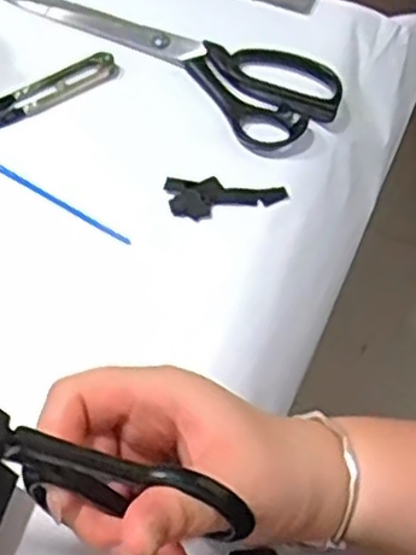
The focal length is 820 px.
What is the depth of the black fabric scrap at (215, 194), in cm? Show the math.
Opposite edges: (170, 198), (288, 198)
Real size ≈ 7.0 cm
Size in the image = 288 - 170 = 118 px
Depth = focal length × real size / size in the image = 820 × 7.0 / 118 = 48.6 cm
